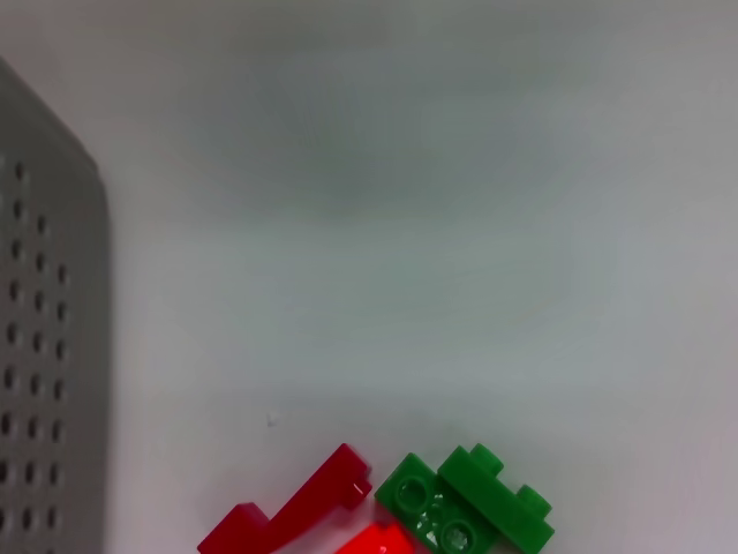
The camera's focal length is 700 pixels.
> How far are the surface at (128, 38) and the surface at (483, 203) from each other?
5 inches.
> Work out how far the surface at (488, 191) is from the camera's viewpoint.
9 inches.
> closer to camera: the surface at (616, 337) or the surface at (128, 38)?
The surface at (616, 337).
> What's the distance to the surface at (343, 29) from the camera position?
9 inches.
